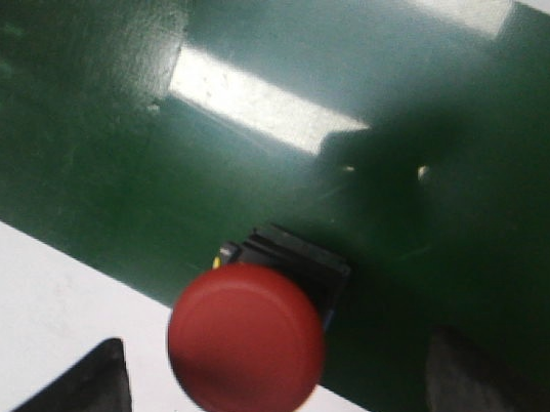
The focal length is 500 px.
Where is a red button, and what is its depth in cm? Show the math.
Location: (246, 338)
Edges: (168, 343), (323, 343)
Apparent span = 323 − 168 = 155 px
Real span ≈ 3.2 cm
Distance = focal length × real span ÷ apparent span = 500 × 3.2 ÷ 155 = 10.3 cm
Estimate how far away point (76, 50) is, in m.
0.20
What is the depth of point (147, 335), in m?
0.29
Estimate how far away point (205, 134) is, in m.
0.19
